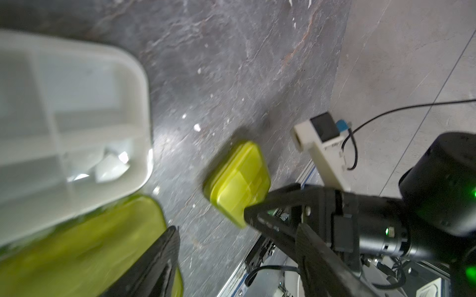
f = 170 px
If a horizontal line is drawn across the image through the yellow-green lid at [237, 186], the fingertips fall below it.
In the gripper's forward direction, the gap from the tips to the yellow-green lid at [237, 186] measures 0.06 m.
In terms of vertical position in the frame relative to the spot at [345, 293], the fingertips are further up.
